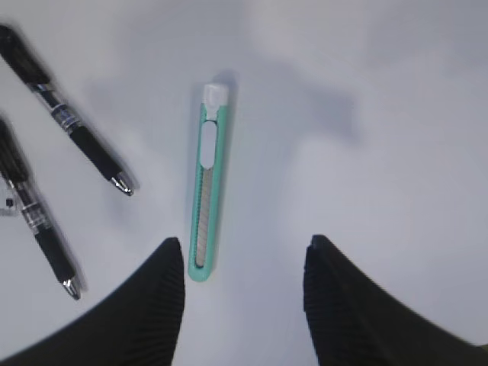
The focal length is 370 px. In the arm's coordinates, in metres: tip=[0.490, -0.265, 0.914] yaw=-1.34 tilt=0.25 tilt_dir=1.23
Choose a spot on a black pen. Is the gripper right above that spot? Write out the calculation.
Black pen: pixel (14, 52)
Where the gripper would land: (278, 156)
Offset right in the image ≈ -0.169 m
Offset up in the image ≈ 0.060 m
Image right, in the arm's axes = (cos(yaw), sin(yaw)) = (cos(-1.34), sin(-1.34)) = (0.229, -0.973)
Image up, in the arm's axes = (-sin(yaw), cos(yaw)) = (0.973, 0.229)
Move = offset right × image right + offset up × image up = -0.169 × (0.229, -0.973) + 0.060 × (0.973, 0.229) = (0.020, 0.178) m
Goal = tip + move = (0.490, -0.265) + (0.020, 0.178) = (0.510, -0.087) m
Distance to move = √(0.020² + 0.178²) = 0.179 m
Lined up (within 0.02 m)? 0.179 ≥ 0.02, so no
